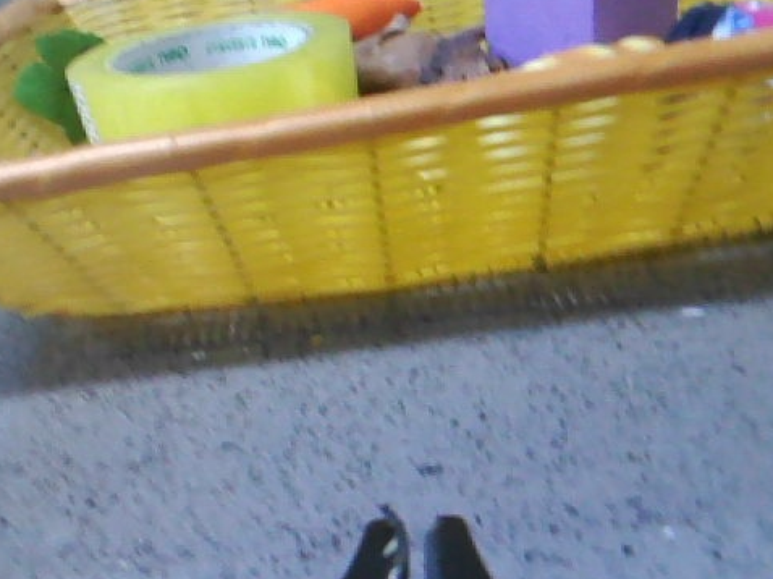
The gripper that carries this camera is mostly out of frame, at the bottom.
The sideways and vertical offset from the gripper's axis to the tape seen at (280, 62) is 1.7 inches to the left and 2.8 inches up.
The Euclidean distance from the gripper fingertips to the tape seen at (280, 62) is 9.0 inches.
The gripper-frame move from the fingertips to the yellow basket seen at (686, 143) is 2.9 inches to the right, 2.0 inches up and 4.5 inches forward.
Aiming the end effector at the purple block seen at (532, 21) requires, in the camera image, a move up.
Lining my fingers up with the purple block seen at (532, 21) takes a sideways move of 2.3 inches to the right.
